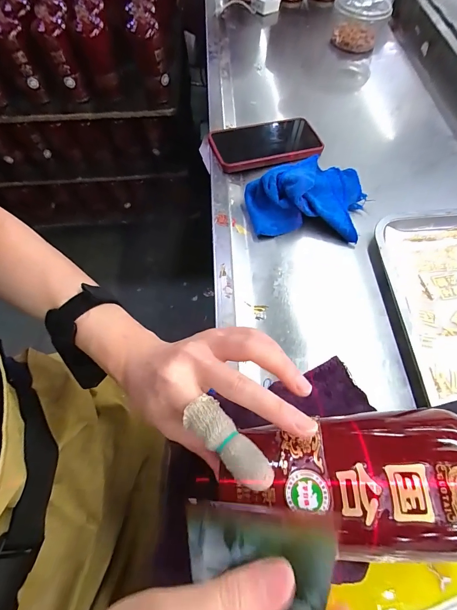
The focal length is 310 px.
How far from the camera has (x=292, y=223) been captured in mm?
413

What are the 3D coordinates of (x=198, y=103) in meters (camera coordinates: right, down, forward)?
(-0.139, -0.973, 1.512)

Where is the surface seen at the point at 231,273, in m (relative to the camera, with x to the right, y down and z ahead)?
(0.005, -0.039, 0.382)

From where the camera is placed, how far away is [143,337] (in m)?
0.29

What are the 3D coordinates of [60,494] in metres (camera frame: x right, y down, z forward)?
(-0.157, 0.178, 0.309)

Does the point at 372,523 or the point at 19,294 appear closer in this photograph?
the point at 372,523

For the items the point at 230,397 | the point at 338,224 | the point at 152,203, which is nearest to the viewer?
the point at 230,397

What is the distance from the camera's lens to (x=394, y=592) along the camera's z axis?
24.3 cm

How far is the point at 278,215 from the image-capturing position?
41.4 centimetres

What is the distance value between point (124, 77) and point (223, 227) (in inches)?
28.61

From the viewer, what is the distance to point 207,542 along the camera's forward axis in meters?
0.18

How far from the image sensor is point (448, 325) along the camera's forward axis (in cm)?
34.6

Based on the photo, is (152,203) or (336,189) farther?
(152,203)

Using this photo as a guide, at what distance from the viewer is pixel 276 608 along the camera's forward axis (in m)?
0.14

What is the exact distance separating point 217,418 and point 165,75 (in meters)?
0.87

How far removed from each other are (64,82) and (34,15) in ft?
0.42

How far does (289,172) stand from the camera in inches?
15.19

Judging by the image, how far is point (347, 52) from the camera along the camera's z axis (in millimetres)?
664

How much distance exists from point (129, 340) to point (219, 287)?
0.410 feet

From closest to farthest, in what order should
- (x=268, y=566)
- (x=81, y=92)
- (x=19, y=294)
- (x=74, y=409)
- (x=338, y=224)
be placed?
(x=268, y=566) < (x=19, y=294) < (x=74, y=409) < (x=338, y=224) < (x=81, y=92)

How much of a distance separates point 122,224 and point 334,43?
0.89 m

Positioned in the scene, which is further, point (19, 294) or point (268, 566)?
point (19, 294)

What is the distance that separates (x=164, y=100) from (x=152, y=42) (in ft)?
0.42
